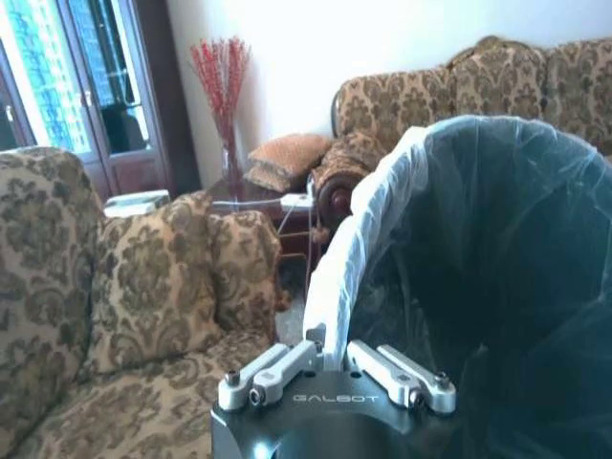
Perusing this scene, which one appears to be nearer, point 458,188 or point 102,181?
point 458,188

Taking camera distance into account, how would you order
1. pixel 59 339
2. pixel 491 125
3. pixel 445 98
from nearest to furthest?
pixel 491 125 < pixel 59 339 < pixel 445 98

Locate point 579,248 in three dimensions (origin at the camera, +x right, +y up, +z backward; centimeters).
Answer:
(19.7, -0.9, -22.7)

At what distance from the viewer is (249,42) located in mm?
2178

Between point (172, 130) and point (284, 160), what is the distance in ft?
2.830

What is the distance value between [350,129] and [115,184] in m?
1.627

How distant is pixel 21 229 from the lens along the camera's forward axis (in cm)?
87.2

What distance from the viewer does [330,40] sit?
212.3 centimetres

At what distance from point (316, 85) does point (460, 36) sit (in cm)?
98.6

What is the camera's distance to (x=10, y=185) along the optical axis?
887 millimetres

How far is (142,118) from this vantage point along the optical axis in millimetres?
1989

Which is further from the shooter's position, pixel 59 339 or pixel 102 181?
pixel 102 181

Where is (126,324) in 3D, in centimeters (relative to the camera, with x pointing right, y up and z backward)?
(-56.3, -21.3, -93.2)

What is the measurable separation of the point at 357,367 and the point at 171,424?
2.434 ft

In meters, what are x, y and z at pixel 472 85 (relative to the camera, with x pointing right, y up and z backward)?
(0.976, 0.663, -1.867)

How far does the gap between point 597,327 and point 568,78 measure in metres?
2.136

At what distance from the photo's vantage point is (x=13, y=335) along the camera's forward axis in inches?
31.48

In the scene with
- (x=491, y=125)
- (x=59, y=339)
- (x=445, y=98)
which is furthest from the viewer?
(x=445, y=98)

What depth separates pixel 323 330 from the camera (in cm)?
17.8

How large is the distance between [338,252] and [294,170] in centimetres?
162.3

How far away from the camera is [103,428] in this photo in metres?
0.761

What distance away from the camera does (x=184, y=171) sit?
2.224m
